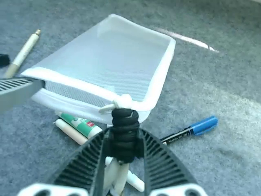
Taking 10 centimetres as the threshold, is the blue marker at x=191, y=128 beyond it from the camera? yes
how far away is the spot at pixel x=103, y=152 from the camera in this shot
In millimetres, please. 105 millimetres
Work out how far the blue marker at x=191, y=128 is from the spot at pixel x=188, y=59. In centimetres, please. 12.1 centimetres
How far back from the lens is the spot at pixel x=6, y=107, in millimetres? 133 millimetres
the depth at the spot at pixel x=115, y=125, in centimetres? 12.3 centimetres
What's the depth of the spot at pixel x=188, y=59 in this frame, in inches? 12.1 inches
